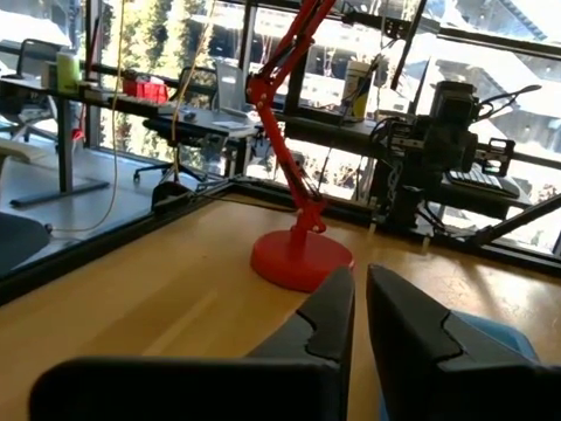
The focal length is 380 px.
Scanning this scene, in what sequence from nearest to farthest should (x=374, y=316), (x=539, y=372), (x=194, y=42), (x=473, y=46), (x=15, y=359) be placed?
1. (x=539, y=372)
2. (x=374, y=316)
3. (x=15, y=359)
4. (x=473, y=46)
5. (x=194, y=42)

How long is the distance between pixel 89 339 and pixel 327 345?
0.337 meters

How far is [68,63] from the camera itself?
2829 mm

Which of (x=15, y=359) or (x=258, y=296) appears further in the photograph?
(x=258, y=296)

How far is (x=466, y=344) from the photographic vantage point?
58 mm

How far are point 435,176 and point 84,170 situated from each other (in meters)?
3.618

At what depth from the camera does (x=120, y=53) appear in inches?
125.32

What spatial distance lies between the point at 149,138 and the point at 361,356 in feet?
11.744

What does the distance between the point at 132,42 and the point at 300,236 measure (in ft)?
10.527

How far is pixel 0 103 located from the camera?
11.299 ft

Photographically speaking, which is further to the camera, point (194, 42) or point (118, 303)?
point (194, 42)

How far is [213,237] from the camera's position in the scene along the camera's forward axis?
0.581 metres

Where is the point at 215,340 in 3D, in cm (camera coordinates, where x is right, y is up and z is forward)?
(-6.0, -12.3, 36.0)

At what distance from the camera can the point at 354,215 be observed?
75.2cm

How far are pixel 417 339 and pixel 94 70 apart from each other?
3777 millimetres

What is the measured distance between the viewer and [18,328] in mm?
337

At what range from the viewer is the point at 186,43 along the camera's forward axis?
3.097 meters

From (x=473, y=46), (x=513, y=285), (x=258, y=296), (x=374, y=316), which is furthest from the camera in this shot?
(x=473, y=46)

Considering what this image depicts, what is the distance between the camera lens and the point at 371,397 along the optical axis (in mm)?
321

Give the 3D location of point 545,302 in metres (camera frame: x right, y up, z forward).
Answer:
(0.416, -0.144, 0.553)

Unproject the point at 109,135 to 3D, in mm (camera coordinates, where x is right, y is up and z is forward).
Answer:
(-1614, 715, 3740)

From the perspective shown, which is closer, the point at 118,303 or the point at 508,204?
the point at 118,303

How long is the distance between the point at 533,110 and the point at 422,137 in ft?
8.107
